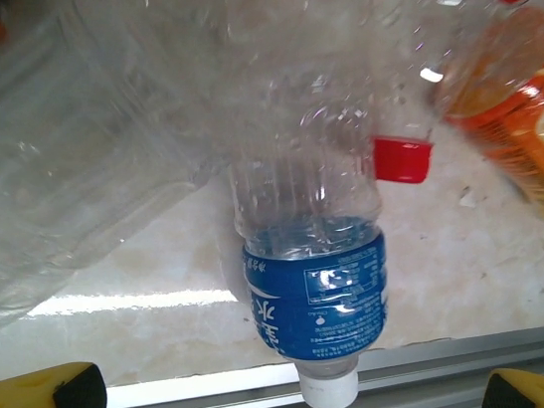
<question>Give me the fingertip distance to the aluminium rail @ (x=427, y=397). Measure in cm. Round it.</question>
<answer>Around 23 cm.</answer>
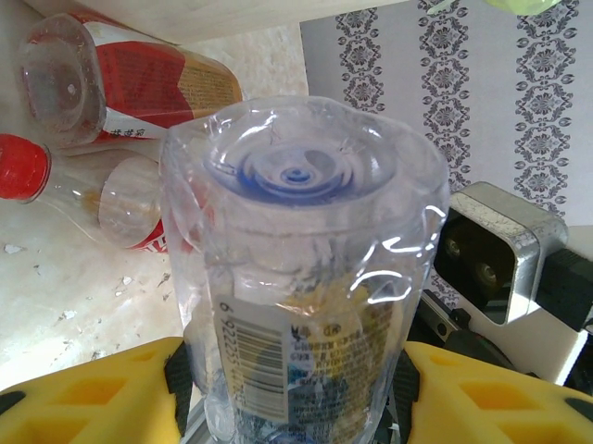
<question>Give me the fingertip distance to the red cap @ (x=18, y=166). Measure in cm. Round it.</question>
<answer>Around 16 cm.</answer>
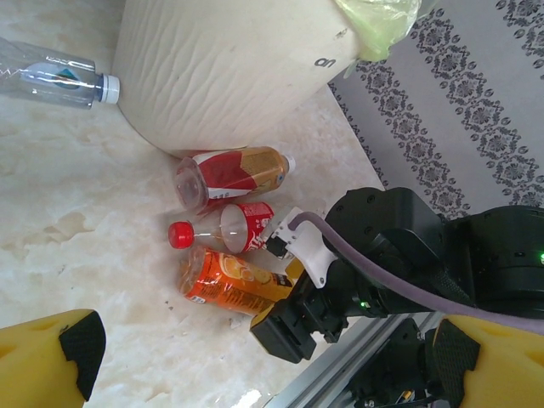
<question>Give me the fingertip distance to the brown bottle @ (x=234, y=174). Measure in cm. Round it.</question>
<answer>Around 33 cm.</answer>
